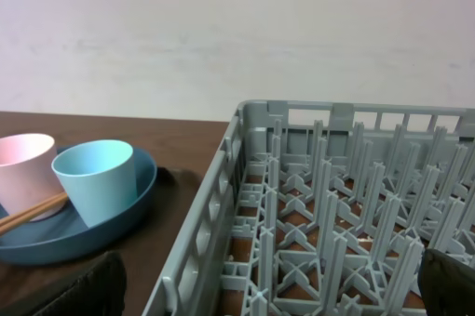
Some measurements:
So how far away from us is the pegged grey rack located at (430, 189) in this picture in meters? 0.325 m.
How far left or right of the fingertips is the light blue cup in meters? 0.166 m left.
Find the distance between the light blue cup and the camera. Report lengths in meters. 0.292 m.
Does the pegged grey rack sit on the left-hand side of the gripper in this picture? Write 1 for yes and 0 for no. 0
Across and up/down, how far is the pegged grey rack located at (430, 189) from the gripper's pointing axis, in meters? 0.177 m right, then 0.087 m down.
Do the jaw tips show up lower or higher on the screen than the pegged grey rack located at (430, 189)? Lower.
